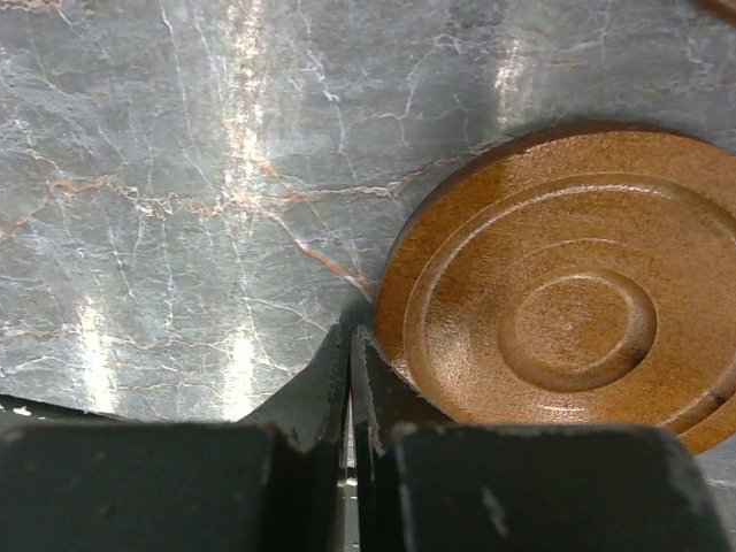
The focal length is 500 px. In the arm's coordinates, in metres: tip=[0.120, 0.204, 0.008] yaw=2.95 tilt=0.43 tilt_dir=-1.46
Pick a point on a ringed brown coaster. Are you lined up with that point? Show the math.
Ringed brown coaster: at (603, 292)
Going straight down, the gripper lands at: (352, 330)
Offset right in the image ~ 0.067 m
Offset up in the image ~ 0.020 m
Image right, in the arm's axes = (cos(yaw), sin(yaw)) = (cos(2.95), sin(2.95)) = (-0.982, 0.190)
Image up, in the arm's axes = (-sin(yaw), cos(yaw)) = (-0.190, -0.982)
Move = offset right * image right + offset up * image up = 0.067 * (-0.982, 0.190) + 0.020 * (-0.190, -0.982) = (-0.070, -0.007) m
Target = tip + move = (0.120, 0.204) + (-0.070, -0.007) = (0.050, 0.197) m
Length of the move = sqrt((-0.070)**2 + (-0.007)**2) = 0.070 m
Lined up (within 0.02 m)? 0.070 >= 0.02, so no
